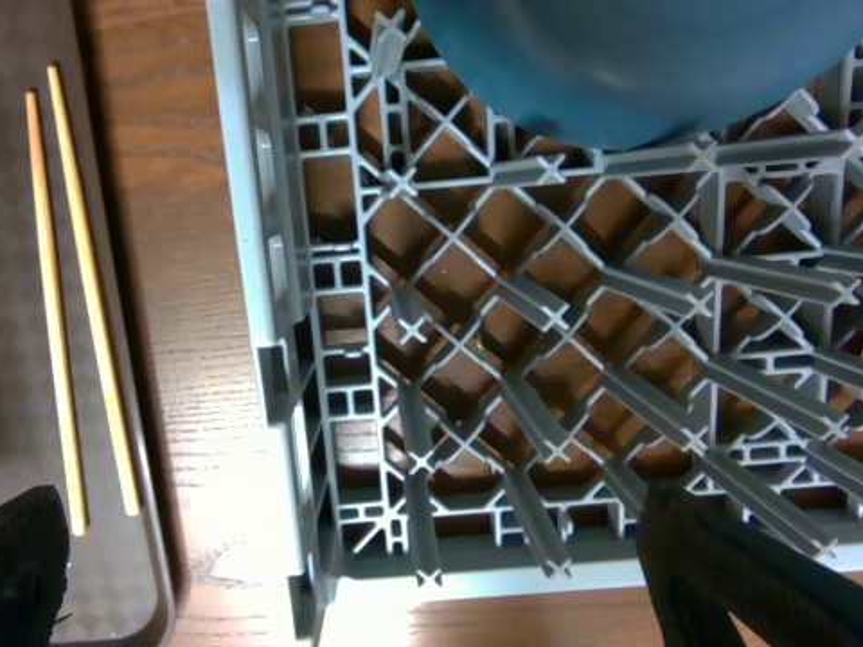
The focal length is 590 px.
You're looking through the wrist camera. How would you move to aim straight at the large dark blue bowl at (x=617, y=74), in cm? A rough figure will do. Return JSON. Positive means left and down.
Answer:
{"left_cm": -9, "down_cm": -7}
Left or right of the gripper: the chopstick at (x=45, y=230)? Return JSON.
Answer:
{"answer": "left"}
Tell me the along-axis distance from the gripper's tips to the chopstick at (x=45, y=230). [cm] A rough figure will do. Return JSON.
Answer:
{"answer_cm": 22}
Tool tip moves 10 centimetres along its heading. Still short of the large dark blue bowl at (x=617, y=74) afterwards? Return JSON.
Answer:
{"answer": true}
